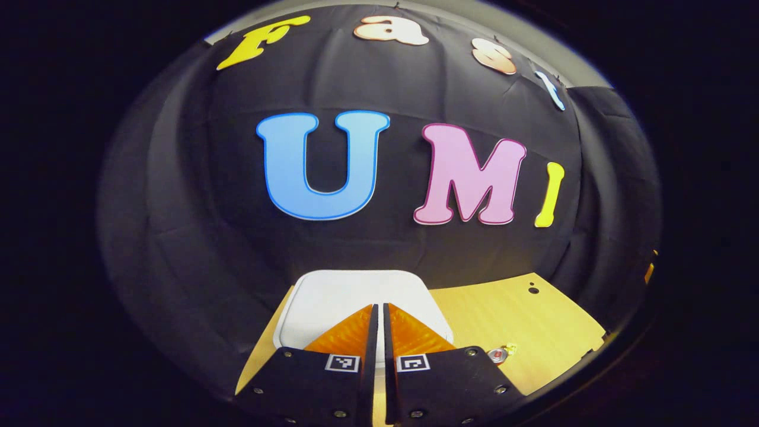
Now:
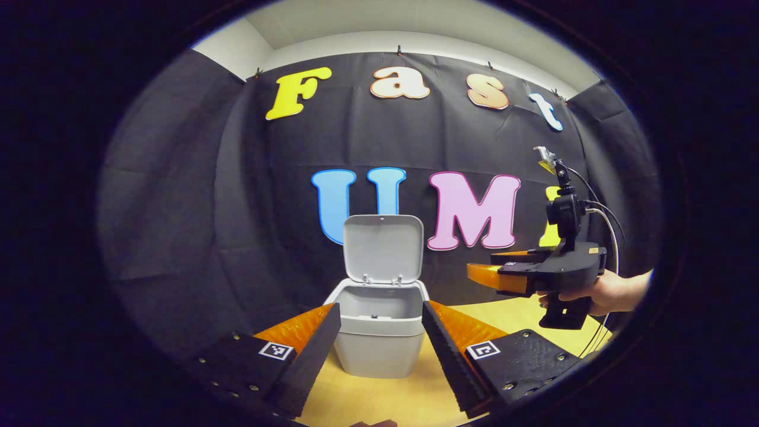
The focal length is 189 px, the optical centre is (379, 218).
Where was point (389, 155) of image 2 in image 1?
[369, 98]
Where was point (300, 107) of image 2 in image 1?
[260, 50]
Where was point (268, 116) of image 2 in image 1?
[219, 66]
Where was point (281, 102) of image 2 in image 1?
[239, 51]
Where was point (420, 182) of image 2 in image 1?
[409, 134]
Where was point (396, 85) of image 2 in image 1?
[387, 30]
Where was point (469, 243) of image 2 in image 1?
[465, 216]
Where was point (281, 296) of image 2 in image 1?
[233, 285]
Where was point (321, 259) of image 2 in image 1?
[273, 237]
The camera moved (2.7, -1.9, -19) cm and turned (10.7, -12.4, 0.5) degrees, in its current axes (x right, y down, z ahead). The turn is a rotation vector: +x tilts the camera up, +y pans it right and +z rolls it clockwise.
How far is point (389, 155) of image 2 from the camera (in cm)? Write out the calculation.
Match in image 1: (369, 98)
Lens distortion: too large to triangulate
Estimated depth ≈ 63.7 cm
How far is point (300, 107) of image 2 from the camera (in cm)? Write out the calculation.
Match in image 1: (260, 50)
Lens distortion: too large to triangulate
Estimated depth ≈ 62.2 cm
